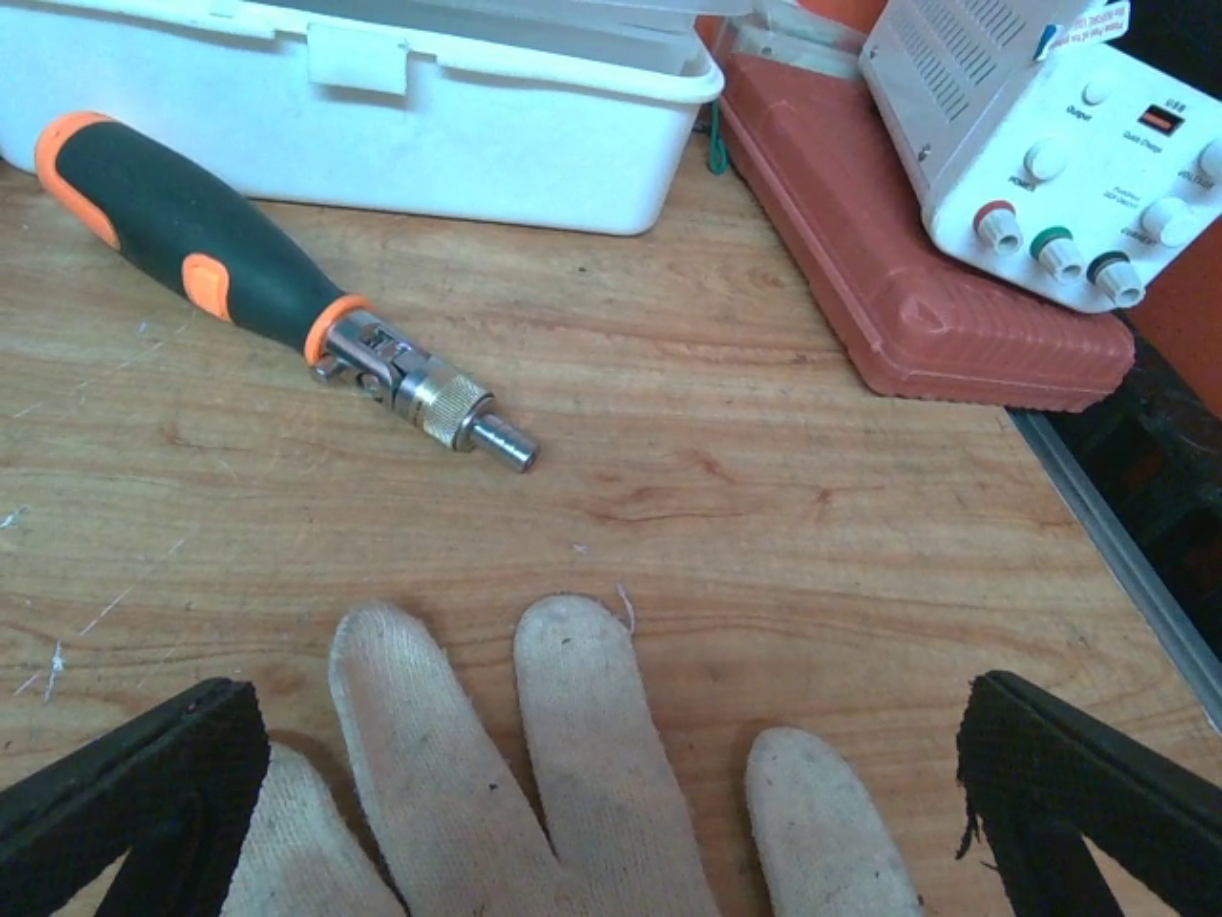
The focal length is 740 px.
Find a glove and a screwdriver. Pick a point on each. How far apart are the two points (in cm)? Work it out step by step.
Glove: at (464, 845), depth ≈ 14.7 cm
Screwdriver: at (149, 201), depth ≈ 22.0 cm
Offset across the image ≈ 18.8 cm
Depth offset = 22.0 - 14.7 = 7.3 cm
Total distance = sqrt(offset across the image^2 + depth offset^2) = sqrt(18.8^2 + 7.3^2) = 20.2 cm
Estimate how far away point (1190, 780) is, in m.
0.064
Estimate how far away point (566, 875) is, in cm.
14.7
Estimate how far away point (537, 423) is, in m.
0.240
